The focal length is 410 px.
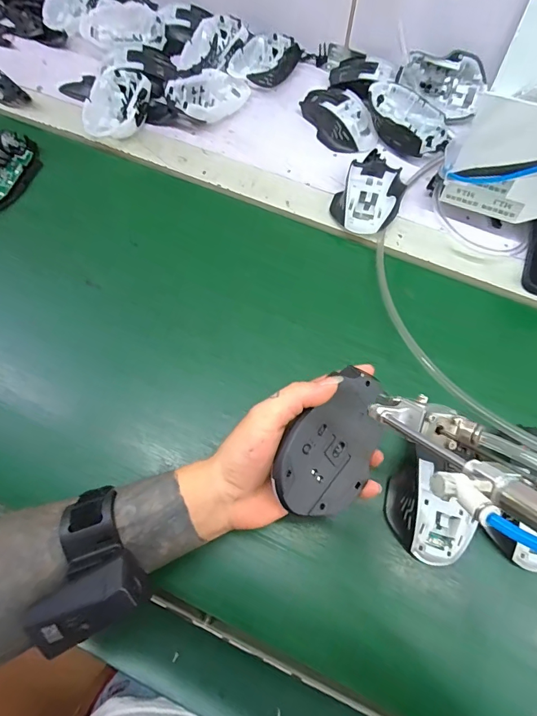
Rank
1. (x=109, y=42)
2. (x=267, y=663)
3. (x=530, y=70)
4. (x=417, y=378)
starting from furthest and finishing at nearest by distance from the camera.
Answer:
(x=109, y=42), (x=530, y=70), (x=417, y=378), (x=267, y=663)

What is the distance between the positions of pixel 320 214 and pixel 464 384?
15.36 inches

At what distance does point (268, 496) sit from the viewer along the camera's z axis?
0.967 feet

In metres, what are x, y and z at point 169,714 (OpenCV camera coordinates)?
(-0.093, 0.335, 0.382)

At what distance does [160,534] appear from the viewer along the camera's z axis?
27.9 centimetres

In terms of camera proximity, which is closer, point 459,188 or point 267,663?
point 267,663

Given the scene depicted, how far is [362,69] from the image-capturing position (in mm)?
552

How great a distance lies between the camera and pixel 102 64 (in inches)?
22.09

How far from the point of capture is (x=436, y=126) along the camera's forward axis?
0.518 metres

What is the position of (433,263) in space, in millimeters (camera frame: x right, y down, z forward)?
(188, -108, 464)

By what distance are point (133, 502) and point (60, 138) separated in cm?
48.3

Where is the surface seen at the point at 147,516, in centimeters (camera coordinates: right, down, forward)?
(-8.3, 10.9, 27.9)

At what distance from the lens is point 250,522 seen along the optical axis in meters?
0.294

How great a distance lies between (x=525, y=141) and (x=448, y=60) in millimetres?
230

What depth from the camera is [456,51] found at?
1.686ft

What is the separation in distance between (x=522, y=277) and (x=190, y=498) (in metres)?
0.422

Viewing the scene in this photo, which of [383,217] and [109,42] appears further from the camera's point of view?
[109,42]

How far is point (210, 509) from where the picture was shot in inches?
11.09

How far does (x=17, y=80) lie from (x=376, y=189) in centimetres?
52.5

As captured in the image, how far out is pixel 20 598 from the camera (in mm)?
261

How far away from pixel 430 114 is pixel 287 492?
516 mm

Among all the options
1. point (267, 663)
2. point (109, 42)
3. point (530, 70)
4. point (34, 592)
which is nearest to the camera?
point (34, 592)

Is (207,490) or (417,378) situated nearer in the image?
(207,490)
